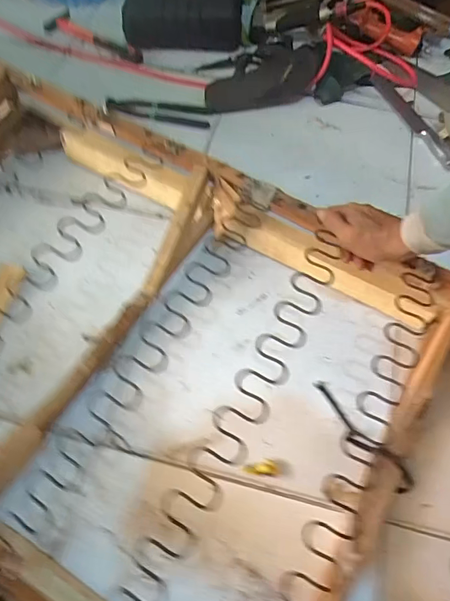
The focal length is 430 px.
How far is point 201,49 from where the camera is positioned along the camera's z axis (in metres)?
1.013

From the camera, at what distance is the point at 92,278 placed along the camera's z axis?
726 mm

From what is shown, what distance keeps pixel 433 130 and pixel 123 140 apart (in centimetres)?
62.8

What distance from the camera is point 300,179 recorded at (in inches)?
32.77

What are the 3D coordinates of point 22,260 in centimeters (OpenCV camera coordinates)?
(-35.8, -7.1, 75.4)

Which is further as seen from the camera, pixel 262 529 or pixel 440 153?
pixel 440 153

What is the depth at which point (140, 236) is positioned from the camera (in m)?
0.763

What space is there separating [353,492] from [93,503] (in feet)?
1.129

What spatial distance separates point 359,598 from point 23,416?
513mm

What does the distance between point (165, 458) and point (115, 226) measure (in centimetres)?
40.6

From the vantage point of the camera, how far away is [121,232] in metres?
0.759

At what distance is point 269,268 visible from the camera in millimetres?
733

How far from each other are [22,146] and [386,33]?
0.862m

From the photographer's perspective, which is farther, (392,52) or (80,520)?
(392,52)

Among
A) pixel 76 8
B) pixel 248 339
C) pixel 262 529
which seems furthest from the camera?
pixel 76 8

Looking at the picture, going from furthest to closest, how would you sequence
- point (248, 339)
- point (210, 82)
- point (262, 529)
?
1. point (210, 82)
2. point (248, 339)
3. point (262, 529)

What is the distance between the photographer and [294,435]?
0.605 m

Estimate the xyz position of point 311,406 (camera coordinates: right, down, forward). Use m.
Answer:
(0.127, 0.155, 0.623)

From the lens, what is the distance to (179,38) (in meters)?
1.010

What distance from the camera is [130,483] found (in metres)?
0.578

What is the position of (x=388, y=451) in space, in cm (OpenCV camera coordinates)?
(22.4, 20.7, 58.6)

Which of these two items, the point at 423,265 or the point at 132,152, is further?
the point at 132,152

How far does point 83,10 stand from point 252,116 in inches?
29.62
